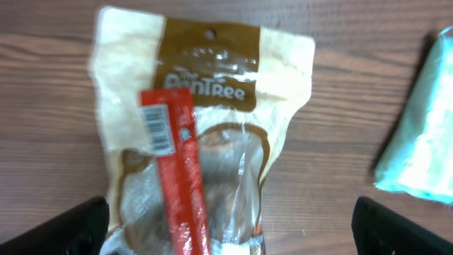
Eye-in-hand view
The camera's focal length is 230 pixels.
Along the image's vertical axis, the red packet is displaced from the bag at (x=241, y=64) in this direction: down.
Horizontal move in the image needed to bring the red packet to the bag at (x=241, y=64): right.
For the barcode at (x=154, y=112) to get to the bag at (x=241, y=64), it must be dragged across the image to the right.
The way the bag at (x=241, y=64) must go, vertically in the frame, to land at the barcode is down.
